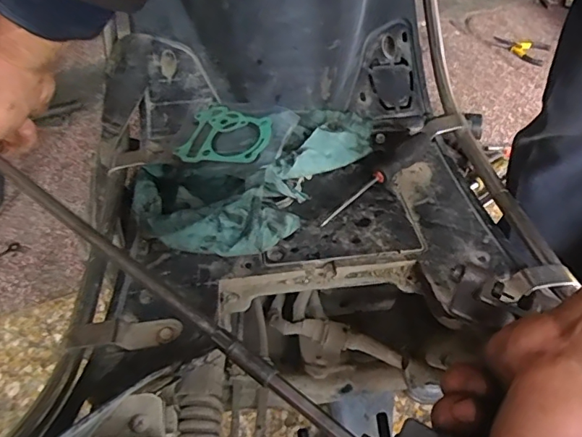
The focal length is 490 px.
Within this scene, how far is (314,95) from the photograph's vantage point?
1.975 feet

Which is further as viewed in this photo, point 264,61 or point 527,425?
point 264,61

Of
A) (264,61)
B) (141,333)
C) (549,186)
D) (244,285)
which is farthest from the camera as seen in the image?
(264,61)

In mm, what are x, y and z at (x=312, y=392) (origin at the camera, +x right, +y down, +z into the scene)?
(21, 169, 470)

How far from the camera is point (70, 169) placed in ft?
3.31

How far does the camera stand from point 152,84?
63.0cm

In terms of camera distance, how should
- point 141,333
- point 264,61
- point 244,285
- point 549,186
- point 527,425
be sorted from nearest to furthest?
1. point 527,425
2. point 141,333
3. point 244,285
4. point 549,186
5. point 264,61

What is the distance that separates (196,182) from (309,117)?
0.17 m

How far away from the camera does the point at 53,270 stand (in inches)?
33.39

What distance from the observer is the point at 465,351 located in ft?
1.48

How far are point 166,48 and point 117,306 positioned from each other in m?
0.36

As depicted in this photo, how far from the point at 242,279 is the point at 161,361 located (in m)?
0.11

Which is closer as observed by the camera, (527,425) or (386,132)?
(527,425)

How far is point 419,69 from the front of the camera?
0.66 m

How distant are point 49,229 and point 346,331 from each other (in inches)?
26.06

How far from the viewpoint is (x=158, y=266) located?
0.47m

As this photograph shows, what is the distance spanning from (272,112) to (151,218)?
21.2 cm

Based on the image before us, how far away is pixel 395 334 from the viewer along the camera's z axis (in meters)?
0.57

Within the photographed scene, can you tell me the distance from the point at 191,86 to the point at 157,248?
0.783ft

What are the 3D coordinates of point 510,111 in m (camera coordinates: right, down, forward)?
(0.528, -0.258, 1.150)

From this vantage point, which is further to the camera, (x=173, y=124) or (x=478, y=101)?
(x=478, y=101)

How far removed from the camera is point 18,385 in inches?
28.38

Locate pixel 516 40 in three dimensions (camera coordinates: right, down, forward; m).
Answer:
(0.651, -0.512, 1.379)
